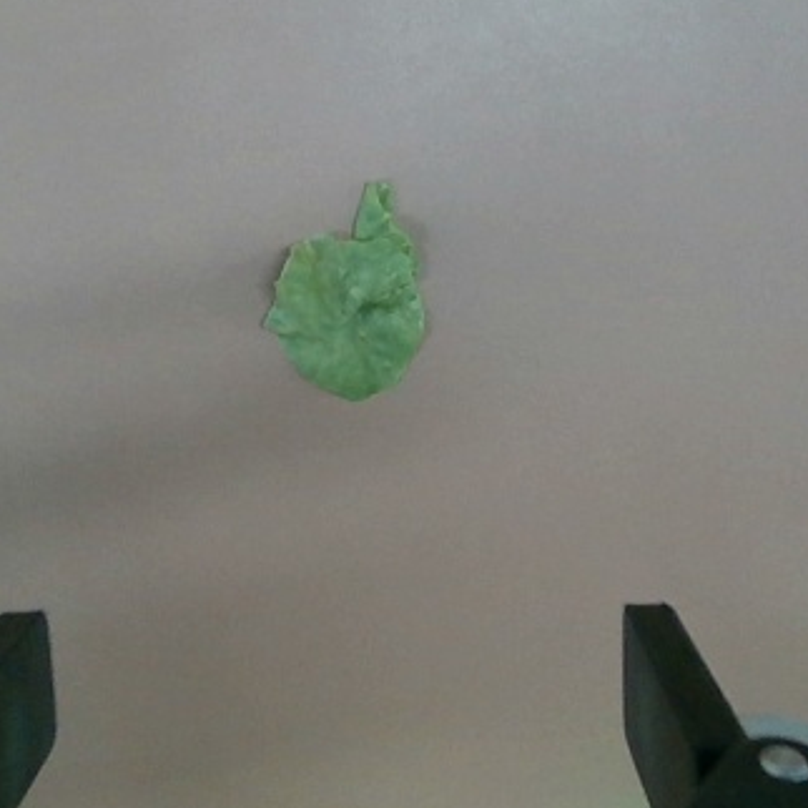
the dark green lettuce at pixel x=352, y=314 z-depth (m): 0.61
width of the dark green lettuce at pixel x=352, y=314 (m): 0.10
